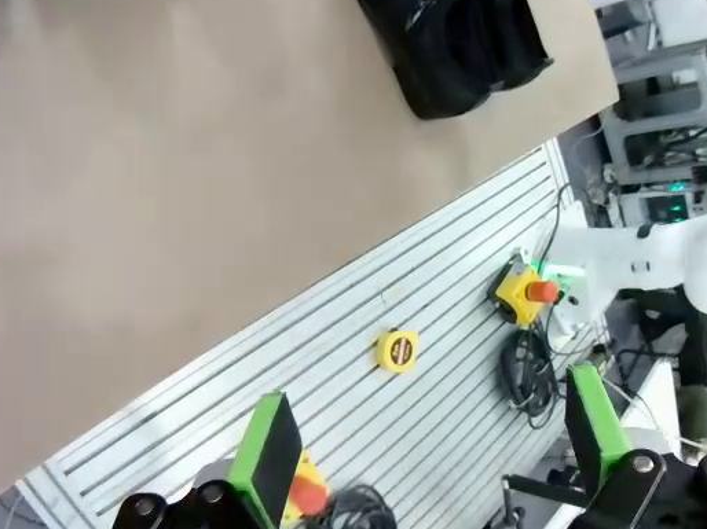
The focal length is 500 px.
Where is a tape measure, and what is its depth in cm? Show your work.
Pixel: (398, 345)
Opposite edges: (394, 371), (398, 330)
Apparent span = √((398 - 394)² + (371 - 330)²) = 41 px
True span ≈ 5.7 cm
Depth = focal length × true span / apparent span = 500 × 5.7 / 41 = 69.5 cm
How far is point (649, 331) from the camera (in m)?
2.967
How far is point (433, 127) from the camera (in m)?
0.573
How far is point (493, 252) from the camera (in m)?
0.852
